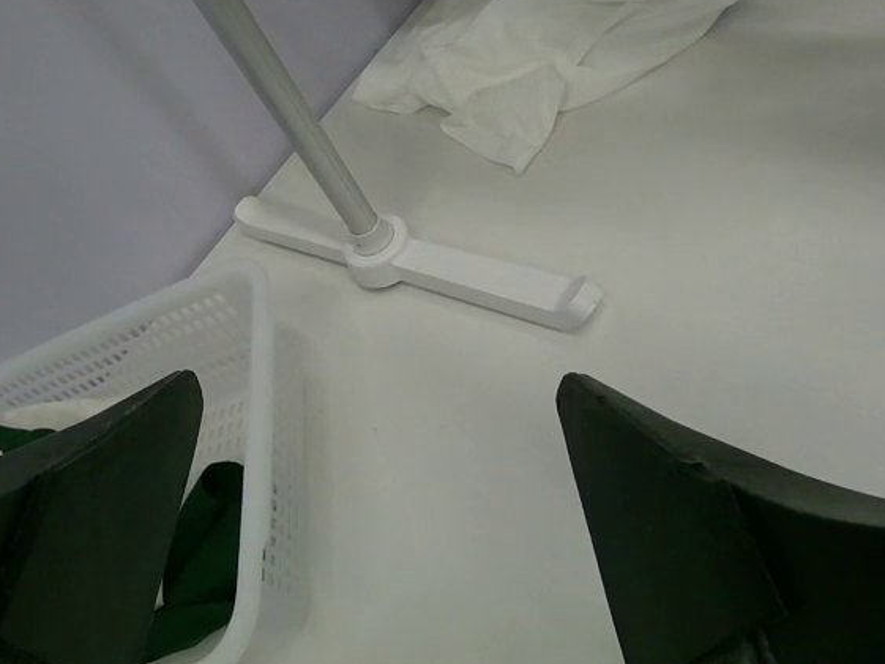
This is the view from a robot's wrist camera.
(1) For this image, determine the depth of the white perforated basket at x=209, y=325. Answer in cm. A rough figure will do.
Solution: It's about 46 cm away.
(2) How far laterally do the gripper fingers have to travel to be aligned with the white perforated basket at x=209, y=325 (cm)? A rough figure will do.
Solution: Roughly 14 cm to the left for the white perforated basket at x=209, y=325.
